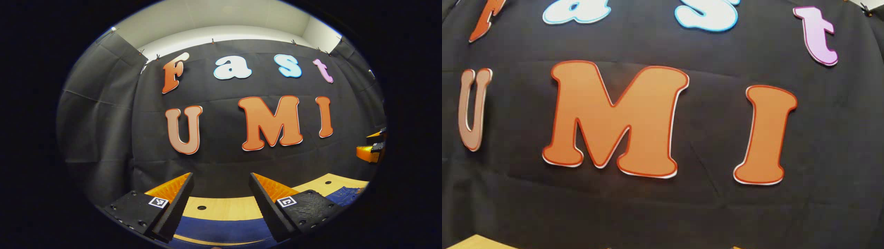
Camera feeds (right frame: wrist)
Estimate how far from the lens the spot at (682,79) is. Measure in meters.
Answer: About 0.565 m.
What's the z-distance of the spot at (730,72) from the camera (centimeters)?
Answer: About 58.1 cm.
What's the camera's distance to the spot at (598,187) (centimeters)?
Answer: About 55.3 cm.
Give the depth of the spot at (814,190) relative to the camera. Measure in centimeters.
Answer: About 58.7 cm.
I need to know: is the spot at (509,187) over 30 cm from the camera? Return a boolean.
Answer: True
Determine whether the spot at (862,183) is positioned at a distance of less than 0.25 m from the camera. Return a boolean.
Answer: False
